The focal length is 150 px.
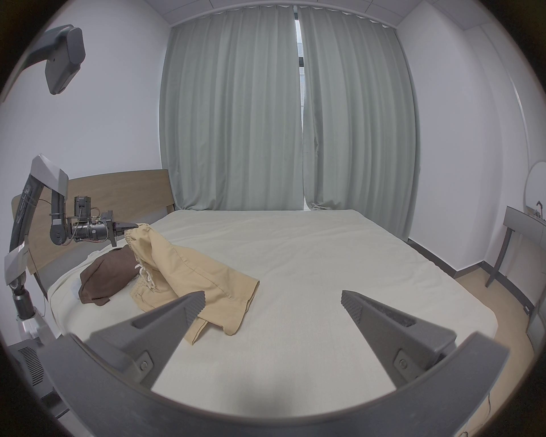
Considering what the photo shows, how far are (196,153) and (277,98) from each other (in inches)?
37.93

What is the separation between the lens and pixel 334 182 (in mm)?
1352

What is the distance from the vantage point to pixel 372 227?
97.4cm

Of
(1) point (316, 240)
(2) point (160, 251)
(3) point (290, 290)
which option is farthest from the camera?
(1) point (316, 240)

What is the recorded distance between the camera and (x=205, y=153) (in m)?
1.339

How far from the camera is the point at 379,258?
59.1 centimetres

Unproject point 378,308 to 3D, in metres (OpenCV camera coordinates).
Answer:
(0.058, 0.049, 0.062)

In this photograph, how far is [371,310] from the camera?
6.3cm

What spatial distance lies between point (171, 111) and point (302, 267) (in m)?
1.882

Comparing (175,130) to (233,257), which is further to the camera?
(175,130)

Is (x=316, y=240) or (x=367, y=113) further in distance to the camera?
(x=367, y=113)

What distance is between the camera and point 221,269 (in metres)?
0.436

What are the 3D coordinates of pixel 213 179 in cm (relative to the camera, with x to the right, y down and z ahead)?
(-58.8, -39.1, 139.4)

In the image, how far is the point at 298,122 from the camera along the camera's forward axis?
120.7cm

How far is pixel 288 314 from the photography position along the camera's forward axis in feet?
1.188

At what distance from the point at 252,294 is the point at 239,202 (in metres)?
1.182

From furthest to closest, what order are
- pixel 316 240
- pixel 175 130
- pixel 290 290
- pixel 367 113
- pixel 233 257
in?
1. pixel 175 130
2. pixel 367 113
3. pixel 316 240
4. pixel 233 257
5. pixel 290 290

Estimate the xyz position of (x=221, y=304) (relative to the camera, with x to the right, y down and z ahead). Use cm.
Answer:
(-14.1, 23.7, 36.1)

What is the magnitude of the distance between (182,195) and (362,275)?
1716 millimetres

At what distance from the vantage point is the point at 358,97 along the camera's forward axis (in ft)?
3.444

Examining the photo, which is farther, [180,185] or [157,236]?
[180,185]

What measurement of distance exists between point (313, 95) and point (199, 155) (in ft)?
4.123

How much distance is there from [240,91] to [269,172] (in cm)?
85.4
